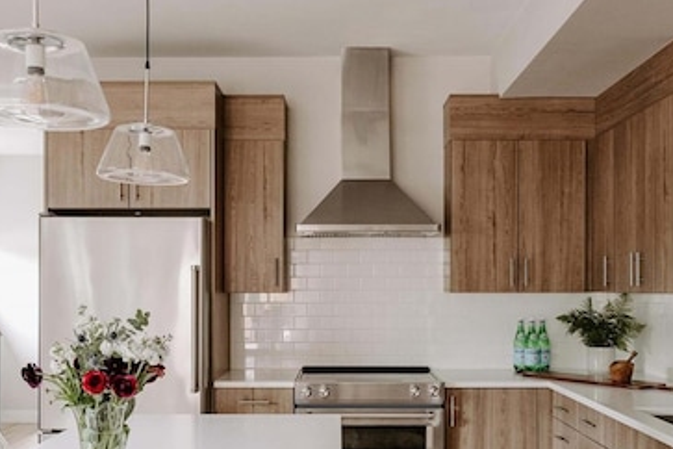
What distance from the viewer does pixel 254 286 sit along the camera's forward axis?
453 centimetres

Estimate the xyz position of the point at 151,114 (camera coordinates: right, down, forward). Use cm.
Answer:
(-104, -61, 441)

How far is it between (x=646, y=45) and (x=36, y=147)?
20.8 feet

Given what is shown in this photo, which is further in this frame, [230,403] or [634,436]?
[230,403]

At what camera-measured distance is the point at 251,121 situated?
4.62 meters

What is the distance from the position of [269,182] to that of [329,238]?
0.52m

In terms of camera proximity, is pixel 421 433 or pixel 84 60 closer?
pixel 84 60

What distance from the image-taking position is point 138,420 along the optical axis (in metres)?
3.13

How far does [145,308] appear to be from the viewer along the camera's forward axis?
13.6 feet

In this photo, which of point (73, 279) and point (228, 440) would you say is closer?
point (228, 440)

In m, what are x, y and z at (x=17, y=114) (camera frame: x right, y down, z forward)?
(-0.72, -0.25, 1.78)

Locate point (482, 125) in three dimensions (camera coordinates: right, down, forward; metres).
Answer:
(0.85, -0.57, 4.55)

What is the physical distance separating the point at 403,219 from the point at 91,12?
78.2 inches

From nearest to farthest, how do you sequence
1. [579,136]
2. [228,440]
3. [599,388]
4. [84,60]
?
[84,60] < [228,440] < [599,388] < [579,136]

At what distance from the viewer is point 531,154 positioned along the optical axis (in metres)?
4.54

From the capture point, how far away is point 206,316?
4194 millimetres

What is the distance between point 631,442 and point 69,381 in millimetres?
2138

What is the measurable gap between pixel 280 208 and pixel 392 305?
3.03ft

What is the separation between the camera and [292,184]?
15.9 feet

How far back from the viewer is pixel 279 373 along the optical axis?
4557 millimetres

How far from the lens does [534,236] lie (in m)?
4.51

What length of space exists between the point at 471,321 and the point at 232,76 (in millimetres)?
2125

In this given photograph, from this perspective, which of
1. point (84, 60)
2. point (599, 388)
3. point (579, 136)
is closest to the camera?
point (84, 60)
